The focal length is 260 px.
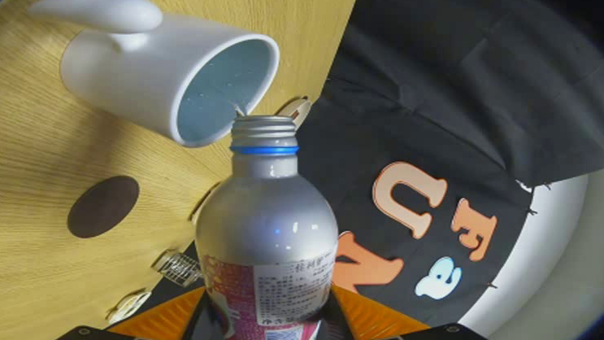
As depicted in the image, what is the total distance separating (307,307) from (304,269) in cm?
3.0

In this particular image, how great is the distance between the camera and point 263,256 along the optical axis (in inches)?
3.65

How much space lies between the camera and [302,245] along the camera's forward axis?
0.319ft

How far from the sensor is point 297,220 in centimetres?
9.9

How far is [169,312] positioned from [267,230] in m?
0.07

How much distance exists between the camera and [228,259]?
0.10 meters

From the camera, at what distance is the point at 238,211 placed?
9.6cm

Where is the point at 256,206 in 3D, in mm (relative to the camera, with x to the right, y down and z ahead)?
(-17, 16, 97)

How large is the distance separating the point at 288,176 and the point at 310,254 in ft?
0.12

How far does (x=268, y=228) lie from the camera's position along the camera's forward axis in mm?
94

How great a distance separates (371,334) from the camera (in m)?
0.08

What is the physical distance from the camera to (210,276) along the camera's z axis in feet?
0.34

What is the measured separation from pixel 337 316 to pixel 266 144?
0.320 ft

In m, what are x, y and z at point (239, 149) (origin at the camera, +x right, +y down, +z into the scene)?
(-0.025, -0.010, 0.104)
